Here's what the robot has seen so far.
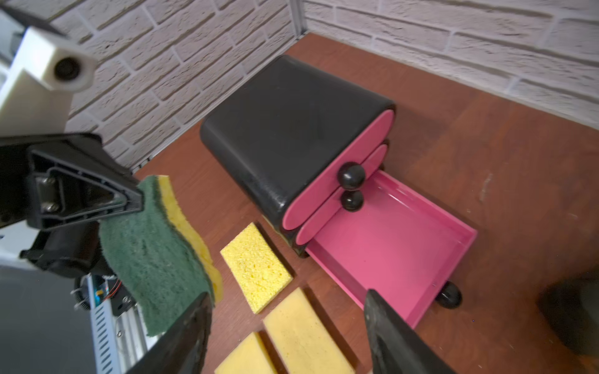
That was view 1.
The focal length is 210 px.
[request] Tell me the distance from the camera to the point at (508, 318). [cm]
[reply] roughly 25.6 cm
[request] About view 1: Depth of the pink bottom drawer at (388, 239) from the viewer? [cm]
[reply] roughly 33.1 cm
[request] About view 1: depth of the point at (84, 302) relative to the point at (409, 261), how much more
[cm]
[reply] roughly 10.0 cm
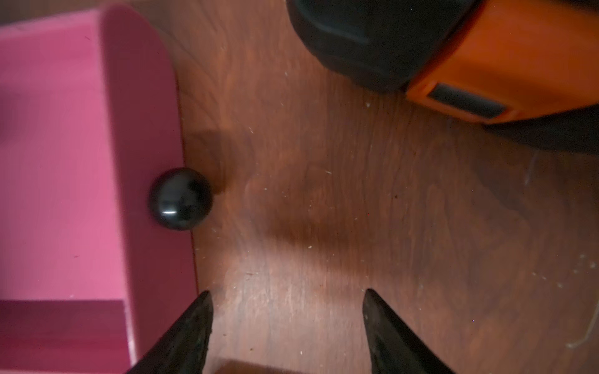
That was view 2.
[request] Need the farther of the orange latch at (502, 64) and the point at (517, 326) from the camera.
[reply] the point at (517, 326)
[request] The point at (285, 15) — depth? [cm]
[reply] roughly 11.5 cm
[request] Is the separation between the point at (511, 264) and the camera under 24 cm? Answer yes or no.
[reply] yes
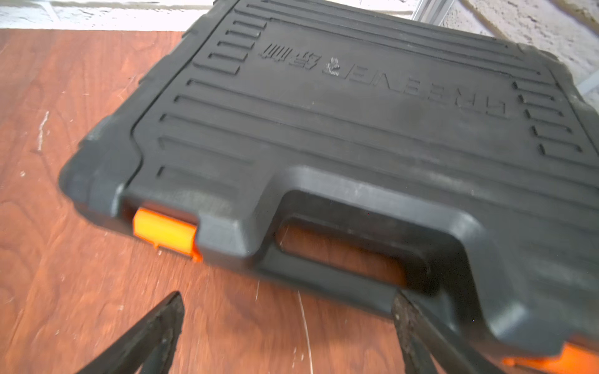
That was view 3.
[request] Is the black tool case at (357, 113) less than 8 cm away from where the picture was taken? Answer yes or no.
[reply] no
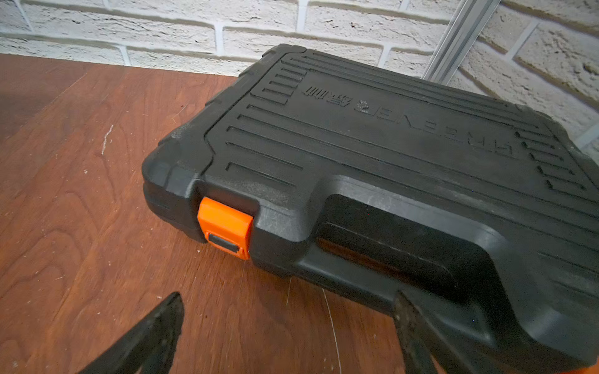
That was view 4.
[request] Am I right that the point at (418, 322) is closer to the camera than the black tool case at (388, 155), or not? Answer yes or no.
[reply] yes
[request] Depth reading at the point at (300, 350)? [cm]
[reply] roughly 14.4 cm
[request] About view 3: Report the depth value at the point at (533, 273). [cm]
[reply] roughly 10.6 cm
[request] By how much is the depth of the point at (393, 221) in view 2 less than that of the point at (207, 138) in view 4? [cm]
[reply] 3.7 cm
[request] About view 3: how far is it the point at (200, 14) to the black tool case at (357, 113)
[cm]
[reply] roughly 30.9 cm
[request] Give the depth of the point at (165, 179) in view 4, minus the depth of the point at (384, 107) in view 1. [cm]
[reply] -10.4 cm
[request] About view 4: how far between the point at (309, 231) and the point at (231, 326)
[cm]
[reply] roughly 9.1 cm
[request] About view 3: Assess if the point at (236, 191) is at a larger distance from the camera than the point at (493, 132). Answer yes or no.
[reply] no
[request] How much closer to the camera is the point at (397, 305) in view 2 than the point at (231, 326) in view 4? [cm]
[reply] 3.0 cm
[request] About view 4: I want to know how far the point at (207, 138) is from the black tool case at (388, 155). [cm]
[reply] roughly 13.7 cm
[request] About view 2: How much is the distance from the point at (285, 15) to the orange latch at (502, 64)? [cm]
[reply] roughly 10.1 cm
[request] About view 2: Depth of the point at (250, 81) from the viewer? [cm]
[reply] roughly 12.1 cm
